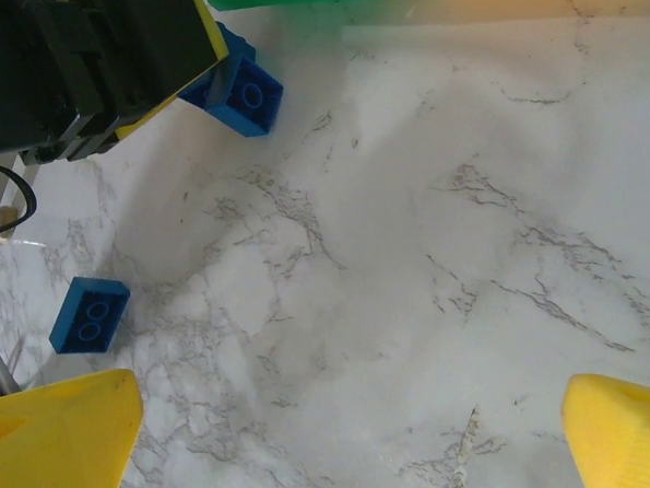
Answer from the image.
Input: find the forward offset of the lone blue lego at x=91, y=313 from the fingertips along the gripper's axis
Measure in m.
Output: 0.165
Input: how much left or right till im lined up with the lone blue lego at x=91, y=313
Measure in m.
Output: left 0.176
